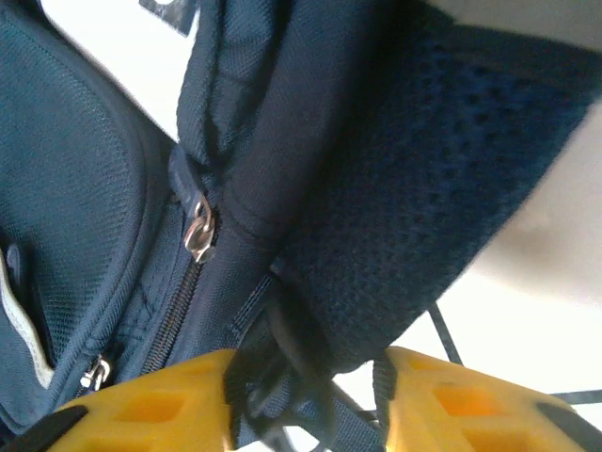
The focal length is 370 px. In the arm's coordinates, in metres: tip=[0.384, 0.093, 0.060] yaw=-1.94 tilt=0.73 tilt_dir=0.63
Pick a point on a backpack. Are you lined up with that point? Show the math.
Backpack: at (364, 138)
Going straight down, the gripper lands at: (308, 367)
Offset right in the image ≈ 0.015 m
Offset up in the image ≈ 0.055 m
Image right, in the arm's axes = (cos(yaw), sin(yaw)) = (cos(-1.94), sin(-1.94)) = (-0.361, -0.933)
Image up, in the arm's axes = (-sin(yaw), cos(yaw)) = (0.933, -0.361)
Move = offset right × image right + offset up × image up = 0.015 × (-0.361, -0.933) + 0.055 × (0.933, -0.361) = (0.046, -0.034) m
Goal = tip + move = (0.384, 0.093) + (0.046, -0.034) = (0.430, 0.059) m
Distance to move = √(0.046² + (-0.034)²) = 0.057 m
Lined up (within 0.02 m)? 0.057 ≥ 0.02, so no
